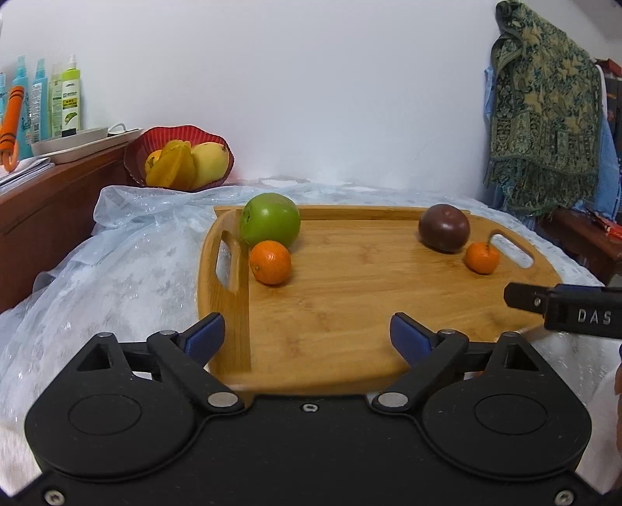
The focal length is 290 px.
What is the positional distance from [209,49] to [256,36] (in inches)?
4.43

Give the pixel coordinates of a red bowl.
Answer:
(179, 158)

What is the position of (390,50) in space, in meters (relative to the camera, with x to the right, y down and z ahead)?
(0.196, -0.471, 0.572)

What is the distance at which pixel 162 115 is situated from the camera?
57.7 centimetres

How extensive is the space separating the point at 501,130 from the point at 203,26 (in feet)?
2.666

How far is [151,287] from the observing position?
23.8cm

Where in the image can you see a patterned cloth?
(544,117)

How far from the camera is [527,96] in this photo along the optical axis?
0.538 meters

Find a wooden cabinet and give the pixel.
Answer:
(47,218)

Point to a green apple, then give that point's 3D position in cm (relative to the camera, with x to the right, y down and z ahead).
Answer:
(270, 225), at (-3.5, -1.8, 26.2)

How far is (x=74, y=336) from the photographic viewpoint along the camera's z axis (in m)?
0.173

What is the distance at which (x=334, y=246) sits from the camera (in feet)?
1.020

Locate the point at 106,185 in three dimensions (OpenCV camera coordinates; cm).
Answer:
(-35.5, -10.4, 41.0)

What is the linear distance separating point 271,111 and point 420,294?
0.544 m

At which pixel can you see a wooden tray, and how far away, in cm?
(350,331), 20.1 cm

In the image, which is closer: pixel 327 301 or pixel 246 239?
pixel 327 301

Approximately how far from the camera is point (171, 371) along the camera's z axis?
0.070 meters

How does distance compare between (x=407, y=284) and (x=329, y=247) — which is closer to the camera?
(x=407, y=284)

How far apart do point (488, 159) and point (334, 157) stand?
483mm

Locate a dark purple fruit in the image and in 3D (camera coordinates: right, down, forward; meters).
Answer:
(444,228), at (0.152, -0.019, 0.302)

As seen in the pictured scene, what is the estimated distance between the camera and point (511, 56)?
522 mm

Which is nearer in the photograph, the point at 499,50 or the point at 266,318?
the point at 266,318

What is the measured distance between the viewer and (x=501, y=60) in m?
0.545
